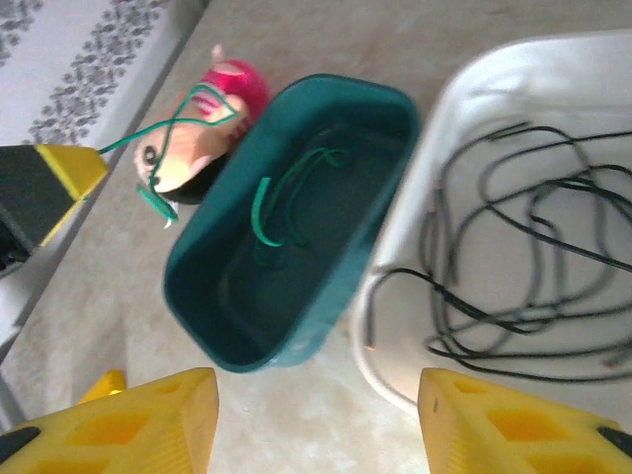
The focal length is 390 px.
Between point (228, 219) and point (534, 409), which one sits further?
point (228, 219)

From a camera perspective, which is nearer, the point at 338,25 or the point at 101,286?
the point at 338,25

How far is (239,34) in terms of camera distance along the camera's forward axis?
22.39 inches

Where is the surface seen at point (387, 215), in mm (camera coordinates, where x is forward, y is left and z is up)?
(273, -50, 18)

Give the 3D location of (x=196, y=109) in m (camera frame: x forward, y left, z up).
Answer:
(0.412, 0.128, 0.141)

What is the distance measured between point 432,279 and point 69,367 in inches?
17.84

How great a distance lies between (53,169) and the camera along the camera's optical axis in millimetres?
211

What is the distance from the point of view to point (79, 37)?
0.584 meters

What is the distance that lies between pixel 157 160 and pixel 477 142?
297mm

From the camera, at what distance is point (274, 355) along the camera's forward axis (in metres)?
0.257

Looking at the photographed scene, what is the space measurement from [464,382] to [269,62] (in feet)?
1.652

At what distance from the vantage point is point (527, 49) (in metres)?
0.251

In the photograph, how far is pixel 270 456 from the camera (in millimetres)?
302

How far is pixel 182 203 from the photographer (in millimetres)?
439

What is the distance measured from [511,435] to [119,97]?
74.0cm

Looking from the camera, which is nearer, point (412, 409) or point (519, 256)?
point (412, 409)

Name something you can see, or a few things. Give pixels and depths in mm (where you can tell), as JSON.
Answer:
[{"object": "black cables", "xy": [515, 325]}, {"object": "white bin", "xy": [474, 99], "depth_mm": 276}]

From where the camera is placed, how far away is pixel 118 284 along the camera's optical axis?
1.599ft
